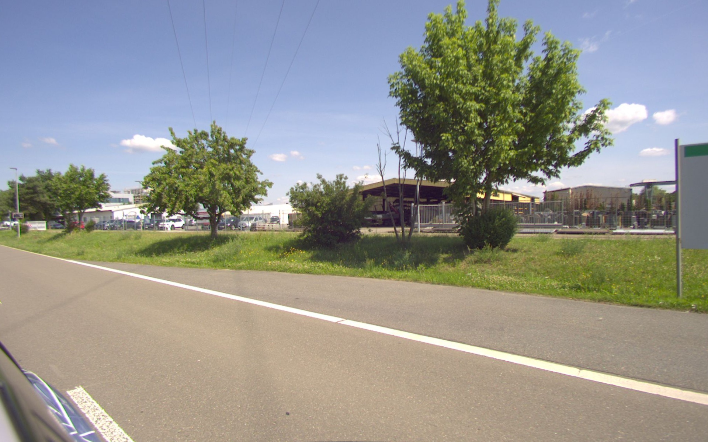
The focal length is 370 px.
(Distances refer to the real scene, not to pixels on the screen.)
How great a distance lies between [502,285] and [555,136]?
4.37 m

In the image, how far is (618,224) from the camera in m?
23.8

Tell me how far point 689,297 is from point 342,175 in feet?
35.6

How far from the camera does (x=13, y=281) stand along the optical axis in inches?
420

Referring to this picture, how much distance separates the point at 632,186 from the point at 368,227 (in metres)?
87.2

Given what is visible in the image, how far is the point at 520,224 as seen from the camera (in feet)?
37.7

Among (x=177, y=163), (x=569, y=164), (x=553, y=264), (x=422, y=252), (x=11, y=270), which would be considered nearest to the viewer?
(x=553, y=264)

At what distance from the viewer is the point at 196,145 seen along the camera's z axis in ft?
58.9

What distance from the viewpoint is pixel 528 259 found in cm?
1001

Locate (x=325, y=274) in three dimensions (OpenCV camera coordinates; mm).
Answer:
(-688, 1581, 10885)

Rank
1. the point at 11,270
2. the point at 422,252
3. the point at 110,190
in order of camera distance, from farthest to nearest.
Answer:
1. the point at 110,190
2. the point at 11,270
3. the point at 422,252

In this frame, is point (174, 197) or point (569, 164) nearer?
point (569, 164)

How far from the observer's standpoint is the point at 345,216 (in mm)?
14253

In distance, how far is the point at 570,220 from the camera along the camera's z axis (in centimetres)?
2926

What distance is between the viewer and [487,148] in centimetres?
1045

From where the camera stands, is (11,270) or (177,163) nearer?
(11,270)

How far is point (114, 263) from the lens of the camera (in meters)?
15.7

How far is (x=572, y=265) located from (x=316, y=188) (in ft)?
27.8

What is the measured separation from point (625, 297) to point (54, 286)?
42.9 ft

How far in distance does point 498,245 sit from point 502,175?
205 centimetres

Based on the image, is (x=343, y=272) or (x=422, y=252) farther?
(x=422, y=252)

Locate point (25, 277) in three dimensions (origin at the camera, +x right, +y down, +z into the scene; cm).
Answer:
(-1001, 175, 1140)

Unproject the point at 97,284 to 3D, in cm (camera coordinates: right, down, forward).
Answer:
(-664, 166, 973)
